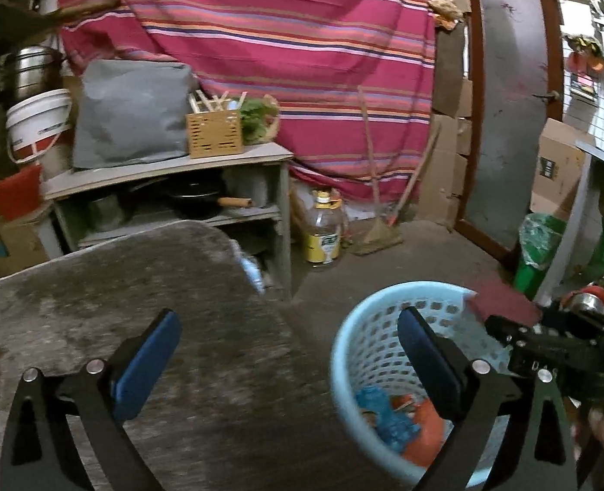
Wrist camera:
### how far apart the wooden holder at (213, 133) and pixel (317, 289)
(A) 3.0 in (B) 27.5 in (C) 6.3 in (D) 13.2 in
B

### Along the viewing direction, how far away is the sponge at (499, 302)?
(A) 3.4 in (B) 7.3 in
B

### Say which is more distant from the camera: the red striped cloth at (287, 47) or pixel (488, 179).
(A) the red striped cloth at (287, 47) (B) pixel (488, 179)
B

### what depth is the grey bag at (130, 112) at
(A) 40.3 in (B) 23.0 in (C) 70.5 in (D) 13.1 in
B

